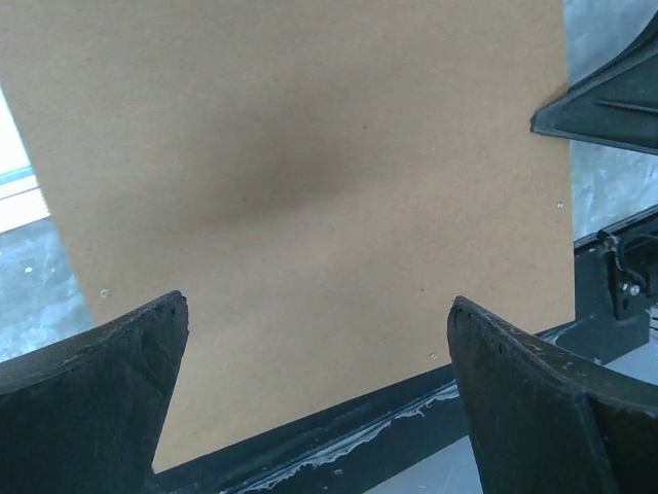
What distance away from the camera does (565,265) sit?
1.018 ft

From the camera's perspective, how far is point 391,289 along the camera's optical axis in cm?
27.9

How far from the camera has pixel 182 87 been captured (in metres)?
0.222

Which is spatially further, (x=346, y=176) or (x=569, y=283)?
(x=569, y=283)

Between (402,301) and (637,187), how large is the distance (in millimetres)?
261

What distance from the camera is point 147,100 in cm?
21.9

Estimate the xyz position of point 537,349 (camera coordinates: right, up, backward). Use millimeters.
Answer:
(45, -22, -95)

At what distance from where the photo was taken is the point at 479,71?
0.850ft

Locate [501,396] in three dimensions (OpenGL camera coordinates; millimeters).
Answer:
(40, -34, -101)

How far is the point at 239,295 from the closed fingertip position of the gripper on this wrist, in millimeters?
116

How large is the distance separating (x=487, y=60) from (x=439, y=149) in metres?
0.058

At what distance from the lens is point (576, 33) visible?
32.2cm

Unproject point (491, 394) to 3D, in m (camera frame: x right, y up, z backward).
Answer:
(0.039, -0.036, -0.106)

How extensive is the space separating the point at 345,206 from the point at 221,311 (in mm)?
93

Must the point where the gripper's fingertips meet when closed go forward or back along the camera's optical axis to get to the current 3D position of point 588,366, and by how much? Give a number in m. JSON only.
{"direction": "back", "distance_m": 0.062}

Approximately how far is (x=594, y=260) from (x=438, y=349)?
0.183m

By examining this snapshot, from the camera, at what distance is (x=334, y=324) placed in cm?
27.5

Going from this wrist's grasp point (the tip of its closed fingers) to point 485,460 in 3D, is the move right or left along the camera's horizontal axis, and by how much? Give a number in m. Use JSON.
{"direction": "right", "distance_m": 0.044}

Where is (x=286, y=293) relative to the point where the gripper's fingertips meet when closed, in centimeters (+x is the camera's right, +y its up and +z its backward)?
(-2.1, -0.9, -11.3)

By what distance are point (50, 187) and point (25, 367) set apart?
163mm

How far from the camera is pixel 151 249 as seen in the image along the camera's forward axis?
0.235m

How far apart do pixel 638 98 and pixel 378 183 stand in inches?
6.37

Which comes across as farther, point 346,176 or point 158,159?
point 346,176

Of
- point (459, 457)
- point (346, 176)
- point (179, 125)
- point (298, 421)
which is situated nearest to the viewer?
point (179, 125)

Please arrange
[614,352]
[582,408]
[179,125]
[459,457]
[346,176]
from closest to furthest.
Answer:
[582,408]
[179,125]
[346,176]
[459,457]
[614,352]

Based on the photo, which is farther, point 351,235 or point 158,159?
point 351,235

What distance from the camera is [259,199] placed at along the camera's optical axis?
24.5 cm
